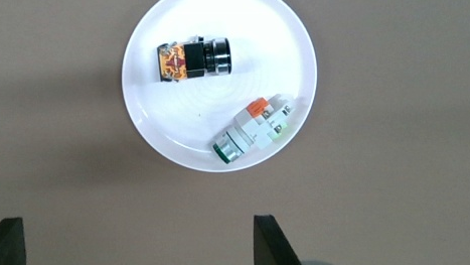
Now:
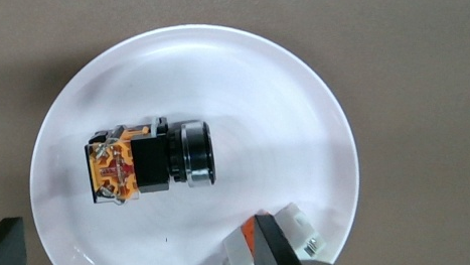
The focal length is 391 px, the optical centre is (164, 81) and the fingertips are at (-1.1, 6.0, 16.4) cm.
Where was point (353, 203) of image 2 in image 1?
[313, 91]
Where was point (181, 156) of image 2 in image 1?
[212, 56]
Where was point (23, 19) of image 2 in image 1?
out of view
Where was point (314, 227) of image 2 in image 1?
[290, 106]
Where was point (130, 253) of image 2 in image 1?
[177, 122]
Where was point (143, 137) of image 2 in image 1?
[191, 43]
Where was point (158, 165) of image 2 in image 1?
[199, 60]
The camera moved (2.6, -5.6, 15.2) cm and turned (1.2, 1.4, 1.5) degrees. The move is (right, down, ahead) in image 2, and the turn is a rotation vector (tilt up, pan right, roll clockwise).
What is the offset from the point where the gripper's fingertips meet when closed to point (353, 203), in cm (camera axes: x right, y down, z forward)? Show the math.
Match in image 1: (313, 91)
Lens distortion: small
With the camera's turn undone = (313, 91) rotated by (-1.2, -1.4, -1.5) degrees = (303, 95)
Disparity in y = 95 − 203 = -108 px
Pixels from centre = 95 − 81 = 14 px
Depth = (focal length × move down − pixels from centre × move ahead) / disparity = (391 × (-5.6) − 14 × 15.2) / (-108) = (-2189.6 − 212.8) / (-108) = -2402.4 / (-108) = 22.2 cm
Right of the camera ≈ 10.9 cm
Down from the camera ≈ 7.0 cm
Offset = (right, down, depth) − fingertips = (10.9, 7.0, 22.2) − (-1.1, 6.0, 16.4) = (12.0, 1.0, 5.8) cm
If I closed now, would that point be between the fingertips? no
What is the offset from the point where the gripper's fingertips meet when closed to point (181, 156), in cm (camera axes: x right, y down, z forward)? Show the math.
Match in image 1: (212, 56)
Lens distortion: small
With the camera's turn undone = (212, 56) rotated by (-1.2, -1.4, -1.5) degrees = (202, 63)
Disparity in y = 63 − 156 = -93 px
Pixels from centre = 63 − 81 = -18 px
Depth = (focal length × move down − pixels from centre × move ahead) / disparity = (391 × (-5.6) − (-18) × 15.2) / (-93) = (-2189.6 − (-273.6)) / (-93) = -1916 / (-93) = 20.6 cm
Right of the camera = (x − centre x) × depth / focal length = (181 − 164) × 20.6 / 391 = 0.9 cm
Down from the camera = (y − centre y) × depth / focal length = (156 − 81) × 20.6 / 391 = 4.0 cm
Offset = (right, down, depth) − fingertips = (0.9, 4.0, 20.6) − (-1.1, 6.0, 16.4) = (2.0, -2.0, 4.2) cm
If I closed now, would that point be between the fingertips? no
